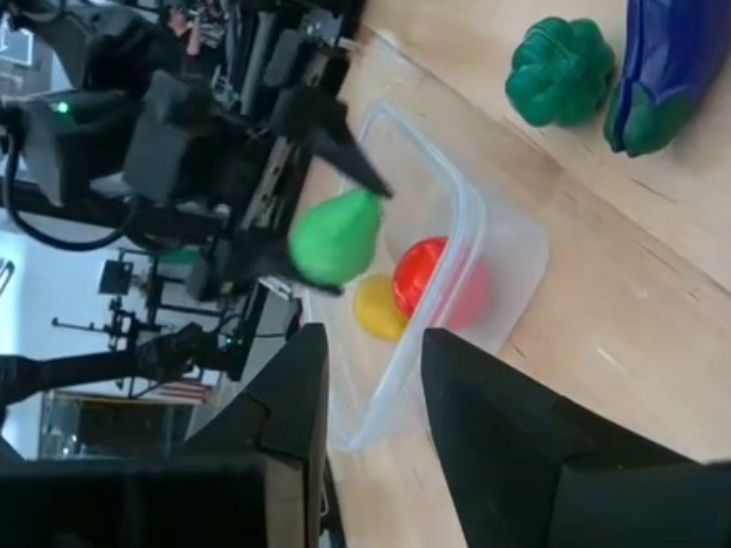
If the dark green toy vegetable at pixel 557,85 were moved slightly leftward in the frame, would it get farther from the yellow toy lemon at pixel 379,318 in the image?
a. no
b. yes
a. no
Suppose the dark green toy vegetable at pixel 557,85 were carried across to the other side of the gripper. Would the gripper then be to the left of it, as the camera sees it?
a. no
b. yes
a. no
